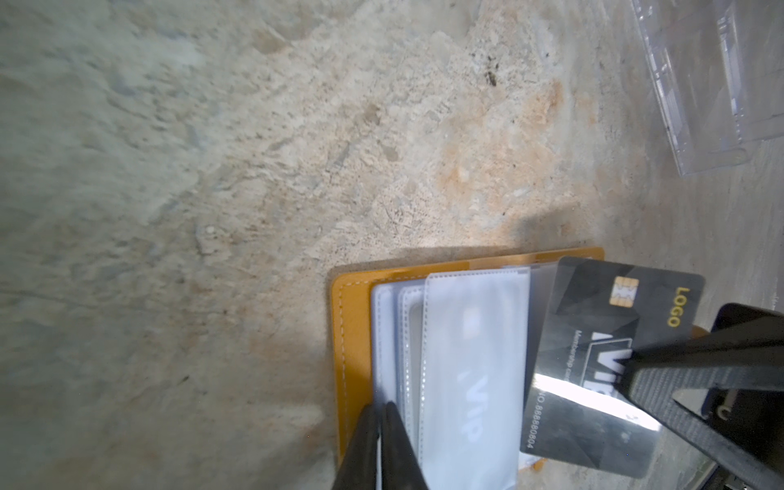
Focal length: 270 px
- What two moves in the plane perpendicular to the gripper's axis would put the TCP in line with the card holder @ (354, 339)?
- left: 0.9 cm / up: 2.6 cm
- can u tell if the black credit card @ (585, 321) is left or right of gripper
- right
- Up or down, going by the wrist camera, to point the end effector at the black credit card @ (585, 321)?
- up
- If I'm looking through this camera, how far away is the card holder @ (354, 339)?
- 8.9 cm
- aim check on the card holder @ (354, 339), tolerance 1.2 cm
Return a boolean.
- false
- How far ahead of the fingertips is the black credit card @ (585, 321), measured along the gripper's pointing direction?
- 3.1 cm
